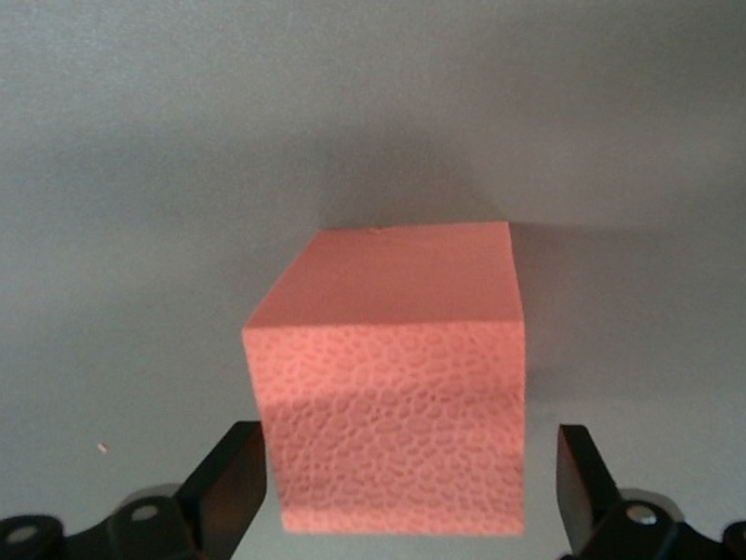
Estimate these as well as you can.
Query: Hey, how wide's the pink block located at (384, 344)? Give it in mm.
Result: 58
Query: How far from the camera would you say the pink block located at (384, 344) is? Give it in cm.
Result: 11.8
